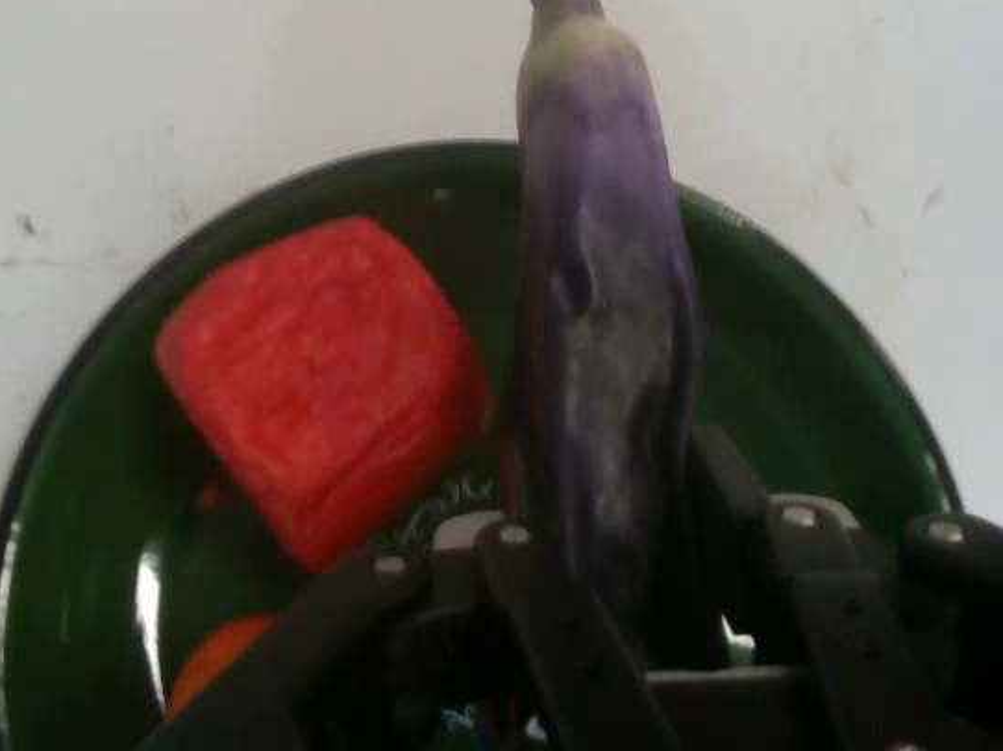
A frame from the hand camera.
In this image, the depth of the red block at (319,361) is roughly 9.2 inches.
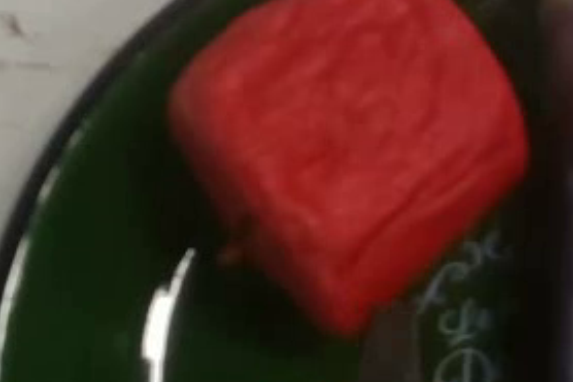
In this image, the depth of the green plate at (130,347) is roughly 10.8 inches.
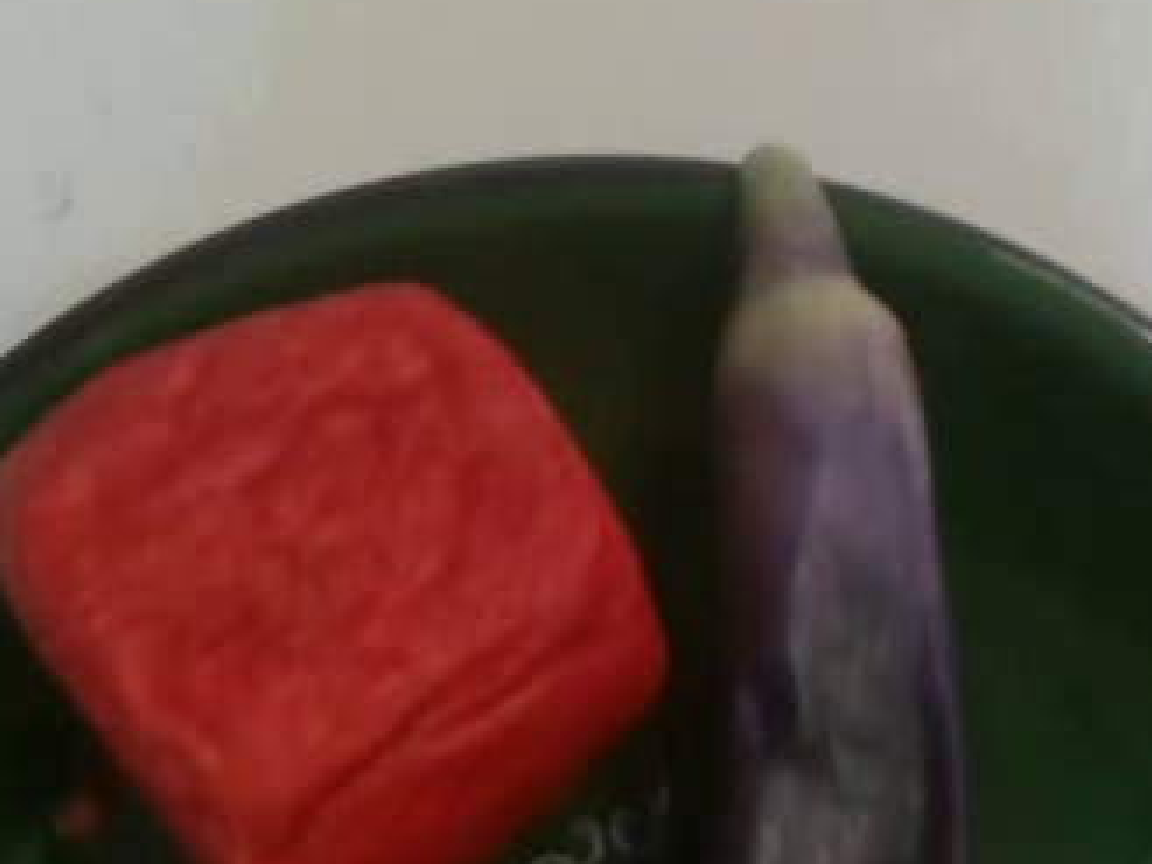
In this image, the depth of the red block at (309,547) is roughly 8.6 inches.
